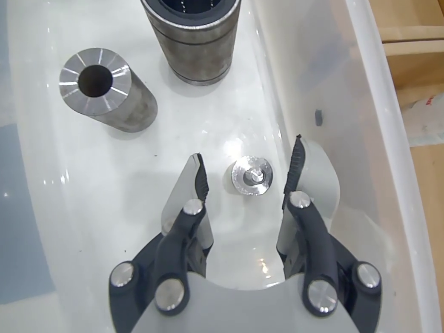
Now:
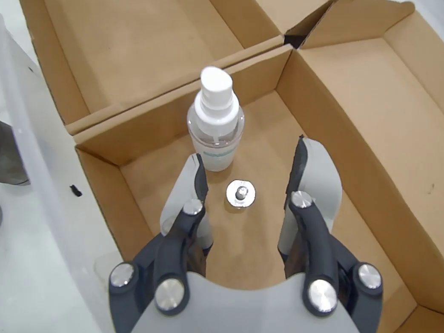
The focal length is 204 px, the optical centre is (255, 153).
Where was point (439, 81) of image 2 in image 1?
out of view
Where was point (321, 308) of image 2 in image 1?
on the gripper
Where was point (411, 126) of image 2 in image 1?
out of view
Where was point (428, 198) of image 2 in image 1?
out of view
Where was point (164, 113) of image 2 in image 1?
[418, 63]
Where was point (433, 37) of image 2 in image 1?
out of view
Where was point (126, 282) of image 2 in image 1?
on the gripper
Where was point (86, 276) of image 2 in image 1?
[421, 242]
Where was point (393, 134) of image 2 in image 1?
out of view
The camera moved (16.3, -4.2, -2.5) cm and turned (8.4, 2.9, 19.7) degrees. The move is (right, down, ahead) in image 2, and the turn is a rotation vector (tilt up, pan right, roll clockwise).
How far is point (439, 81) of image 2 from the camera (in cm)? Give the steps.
Match in image 1: out of view, so can't triangulate
Estimated depth ≈ 27.5 cm
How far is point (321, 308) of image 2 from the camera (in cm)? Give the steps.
Match in image 1: it moves with the camera, so can't triangulate
Estimated depth ≈ 5.2 cm
